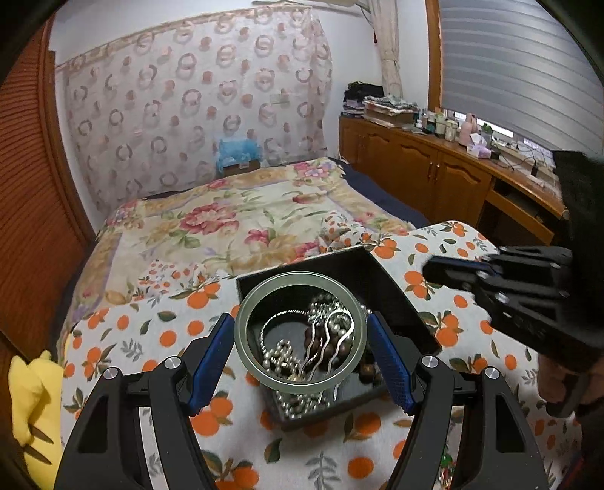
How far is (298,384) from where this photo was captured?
10.8 cm

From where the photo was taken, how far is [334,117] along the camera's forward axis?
6.229ft

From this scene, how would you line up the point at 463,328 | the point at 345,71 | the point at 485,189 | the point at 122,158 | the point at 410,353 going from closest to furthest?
the point at 410,353
the point at 463,328
the point at 485,189
the point at 122,158
the point at 345,71

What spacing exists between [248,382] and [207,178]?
1957 millimetres

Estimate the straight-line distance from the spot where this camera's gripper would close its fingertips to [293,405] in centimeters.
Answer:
8.8

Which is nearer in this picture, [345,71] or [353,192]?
[353,192]

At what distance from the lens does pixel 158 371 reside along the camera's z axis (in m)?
0.064

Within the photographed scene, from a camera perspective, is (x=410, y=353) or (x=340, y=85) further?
(x=340, y=85)

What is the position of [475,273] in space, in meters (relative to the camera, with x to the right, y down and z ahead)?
(0.114, 0.011, 0.121)

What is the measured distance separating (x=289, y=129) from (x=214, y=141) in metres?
0.652

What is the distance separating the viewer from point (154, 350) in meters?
0.195

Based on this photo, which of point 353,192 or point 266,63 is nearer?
point 353,192

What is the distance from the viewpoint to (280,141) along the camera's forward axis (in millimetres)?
1834

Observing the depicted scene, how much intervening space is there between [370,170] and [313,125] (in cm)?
64.8

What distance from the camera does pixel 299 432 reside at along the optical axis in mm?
146

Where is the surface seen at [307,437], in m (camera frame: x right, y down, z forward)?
(0.005, 0.142, 0.142)

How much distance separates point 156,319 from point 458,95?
2072mm

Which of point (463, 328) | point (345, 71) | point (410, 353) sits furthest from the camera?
point (345, 71)

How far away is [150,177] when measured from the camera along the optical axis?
5.093ft

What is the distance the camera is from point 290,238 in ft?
2.587

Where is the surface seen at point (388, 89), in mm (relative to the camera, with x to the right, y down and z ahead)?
(750, -1452, 1520)

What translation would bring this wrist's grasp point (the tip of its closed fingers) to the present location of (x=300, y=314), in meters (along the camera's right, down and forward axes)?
(-0.001, 0.023, 0.097)

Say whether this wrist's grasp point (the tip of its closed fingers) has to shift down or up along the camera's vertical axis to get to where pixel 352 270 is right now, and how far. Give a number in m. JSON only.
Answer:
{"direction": "up", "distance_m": 0.021}

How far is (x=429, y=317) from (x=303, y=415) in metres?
0.177

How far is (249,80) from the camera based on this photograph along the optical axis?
1431 mm

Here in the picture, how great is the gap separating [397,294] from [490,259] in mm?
85

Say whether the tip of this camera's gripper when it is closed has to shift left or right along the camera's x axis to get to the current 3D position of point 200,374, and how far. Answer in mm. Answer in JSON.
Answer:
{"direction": "left", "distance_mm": 37}
